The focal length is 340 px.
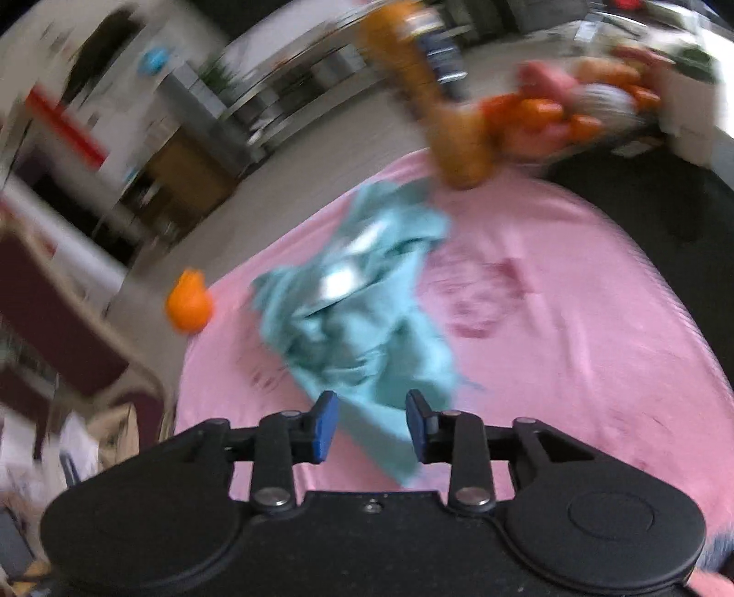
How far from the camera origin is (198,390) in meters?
0.503

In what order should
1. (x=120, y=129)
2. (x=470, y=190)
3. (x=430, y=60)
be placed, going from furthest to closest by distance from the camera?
(x=120, y=129), (x=470, y=190), (x=430, y=60)

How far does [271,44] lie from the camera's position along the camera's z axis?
155.8 cm

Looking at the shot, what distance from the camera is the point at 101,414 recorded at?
451 millimetres

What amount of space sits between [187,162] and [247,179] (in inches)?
18.04

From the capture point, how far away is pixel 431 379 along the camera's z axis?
303 mm

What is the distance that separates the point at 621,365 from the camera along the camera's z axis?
0.226 metres

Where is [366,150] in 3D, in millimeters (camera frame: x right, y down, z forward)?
(-35, -762, 1433)

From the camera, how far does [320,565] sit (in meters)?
0.040

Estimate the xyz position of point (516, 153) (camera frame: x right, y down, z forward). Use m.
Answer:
(0.172, -0.197, 0.352)

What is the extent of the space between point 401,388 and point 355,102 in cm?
213.9

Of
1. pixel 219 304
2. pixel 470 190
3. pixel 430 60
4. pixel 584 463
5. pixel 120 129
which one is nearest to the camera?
pixel 584 463

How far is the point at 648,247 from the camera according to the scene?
10.02 inches

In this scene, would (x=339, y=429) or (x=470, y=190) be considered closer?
(x=339, y=429)

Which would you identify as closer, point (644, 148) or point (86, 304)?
point (644, 148)

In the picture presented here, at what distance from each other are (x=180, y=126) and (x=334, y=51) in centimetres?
107.7

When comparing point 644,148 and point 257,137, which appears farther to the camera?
point 257,137

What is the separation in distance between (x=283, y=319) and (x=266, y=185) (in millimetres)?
1702

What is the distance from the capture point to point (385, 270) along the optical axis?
1.253ft

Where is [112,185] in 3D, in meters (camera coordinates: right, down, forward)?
(-2.112, -1.055, 1.990)

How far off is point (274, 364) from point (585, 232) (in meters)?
0.408

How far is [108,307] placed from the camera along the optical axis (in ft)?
9.281

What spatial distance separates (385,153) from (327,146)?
1.695 ft
